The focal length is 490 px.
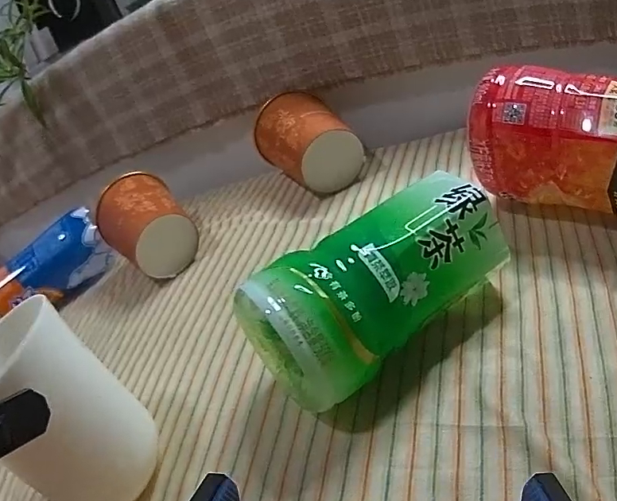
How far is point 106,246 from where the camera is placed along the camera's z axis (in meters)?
0.42

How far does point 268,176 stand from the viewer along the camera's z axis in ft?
1.46

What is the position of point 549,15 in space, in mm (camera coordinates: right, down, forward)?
(176, -195, 320)

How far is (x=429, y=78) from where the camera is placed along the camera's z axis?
38.0 centimetres

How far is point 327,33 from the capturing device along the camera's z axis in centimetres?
37.2

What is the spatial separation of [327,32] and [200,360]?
0.882 ft

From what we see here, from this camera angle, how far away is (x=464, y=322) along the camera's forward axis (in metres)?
0.22

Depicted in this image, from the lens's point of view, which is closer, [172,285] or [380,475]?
[380,475]

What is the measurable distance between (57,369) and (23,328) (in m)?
0.04

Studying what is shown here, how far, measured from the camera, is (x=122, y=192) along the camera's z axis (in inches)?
14.75

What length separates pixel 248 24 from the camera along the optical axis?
378 millimetres

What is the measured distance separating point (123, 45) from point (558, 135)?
1.219 feet

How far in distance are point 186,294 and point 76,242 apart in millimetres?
142

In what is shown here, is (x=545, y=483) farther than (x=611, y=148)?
No

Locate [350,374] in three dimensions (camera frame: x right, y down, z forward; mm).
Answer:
(16, 48, 185)

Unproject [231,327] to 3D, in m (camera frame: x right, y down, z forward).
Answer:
(-0.046, 0.045, 0.290)

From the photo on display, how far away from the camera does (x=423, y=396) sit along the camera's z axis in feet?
0.65

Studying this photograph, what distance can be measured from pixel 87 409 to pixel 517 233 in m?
0.24

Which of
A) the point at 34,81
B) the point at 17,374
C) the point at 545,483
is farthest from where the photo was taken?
the point at 34,81

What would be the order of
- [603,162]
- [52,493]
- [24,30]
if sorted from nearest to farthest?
[52,493] < [603,162] < [24,30]

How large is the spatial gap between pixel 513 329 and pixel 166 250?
0.816ft

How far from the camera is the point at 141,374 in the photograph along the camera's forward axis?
290mm

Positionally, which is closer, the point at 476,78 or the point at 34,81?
the point at 476,78
